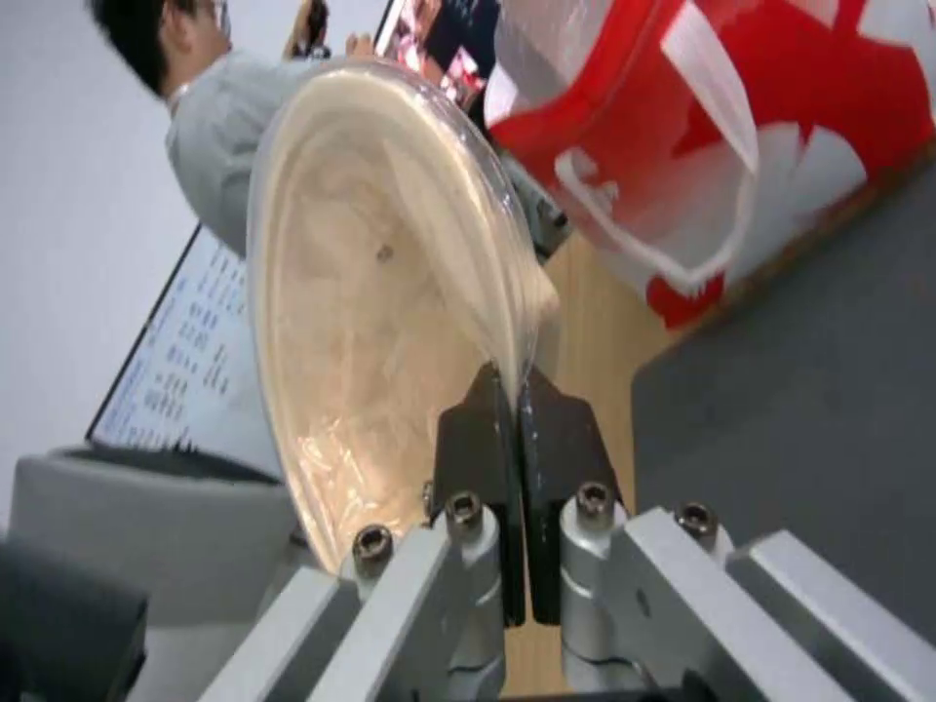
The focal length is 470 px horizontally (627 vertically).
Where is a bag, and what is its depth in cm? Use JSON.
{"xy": [693, 133], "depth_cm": 31.6}
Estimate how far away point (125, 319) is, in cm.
243.1
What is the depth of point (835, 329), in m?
0.382
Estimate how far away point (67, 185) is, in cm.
247.7
